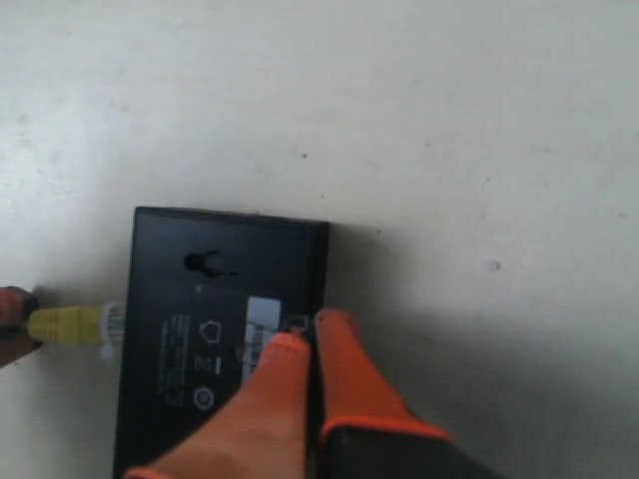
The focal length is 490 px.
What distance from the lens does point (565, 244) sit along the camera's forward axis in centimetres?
13.4

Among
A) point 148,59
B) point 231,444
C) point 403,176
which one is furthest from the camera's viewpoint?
point 148,59

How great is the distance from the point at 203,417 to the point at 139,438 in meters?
0.02

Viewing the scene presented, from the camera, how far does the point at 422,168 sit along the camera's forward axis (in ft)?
0.47

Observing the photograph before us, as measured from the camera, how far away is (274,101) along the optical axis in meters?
0.16

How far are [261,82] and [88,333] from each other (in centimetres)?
9.8

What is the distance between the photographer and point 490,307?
13.9cm

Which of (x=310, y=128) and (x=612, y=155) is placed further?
(x=310, y=128)

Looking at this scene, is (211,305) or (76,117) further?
(76,117)

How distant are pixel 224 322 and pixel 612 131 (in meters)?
0.11

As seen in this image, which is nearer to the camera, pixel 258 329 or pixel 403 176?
pixel 258 329

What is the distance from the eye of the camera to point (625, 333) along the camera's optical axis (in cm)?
13.0

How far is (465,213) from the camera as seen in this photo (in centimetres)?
14.1

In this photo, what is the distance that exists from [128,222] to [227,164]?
1.63 inches

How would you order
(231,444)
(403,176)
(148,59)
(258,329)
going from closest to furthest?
1. (231,444)
2. (258,329)
3. (403,176)
4. (148,59)

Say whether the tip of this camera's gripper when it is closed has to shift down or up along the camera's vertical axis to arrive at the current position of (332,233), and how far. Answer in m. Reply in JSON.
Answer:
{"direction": "up", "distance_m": 0.027}

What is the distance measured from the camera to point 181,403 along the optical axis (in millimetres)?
130

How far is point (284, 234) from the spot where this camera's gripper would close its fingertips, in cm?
2.9

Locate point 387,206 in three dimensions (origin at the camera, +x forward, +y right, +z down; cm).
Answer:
(14.6, 2.1, -0.4)

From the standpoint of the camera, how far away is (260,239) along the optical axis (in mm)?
125

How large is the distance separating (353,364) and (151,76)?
0.406 ft

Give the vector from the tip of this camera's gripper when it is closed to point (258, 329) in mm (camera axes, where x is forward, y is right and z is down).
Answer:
(5, -15, -4)

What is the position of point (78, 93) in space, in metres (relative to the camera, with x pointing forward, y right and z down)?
(0.175, -0.084, -0.044)

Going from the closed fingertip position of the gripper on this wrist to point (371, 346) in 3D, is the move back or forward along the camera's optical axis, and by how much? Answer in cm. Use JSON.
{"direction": "forward", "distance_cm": 2.7}

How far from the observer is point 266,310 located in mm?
124

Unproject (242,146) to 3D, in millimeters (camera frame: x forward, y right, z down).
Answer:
(158, -24, -23)

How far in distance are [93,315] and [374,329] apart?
0.296 ft
